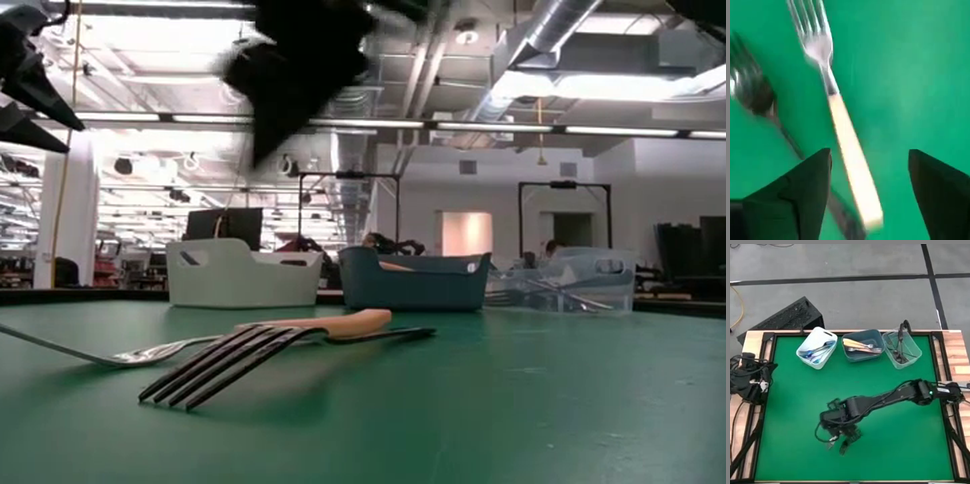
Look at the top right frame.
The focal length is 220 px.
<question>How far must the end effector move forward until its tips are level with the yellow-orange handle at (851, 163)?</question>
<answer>0.058m.</answer>
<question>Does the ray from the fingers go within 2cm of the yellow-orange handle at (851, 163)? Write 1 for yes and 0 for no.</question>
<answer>0</answer>
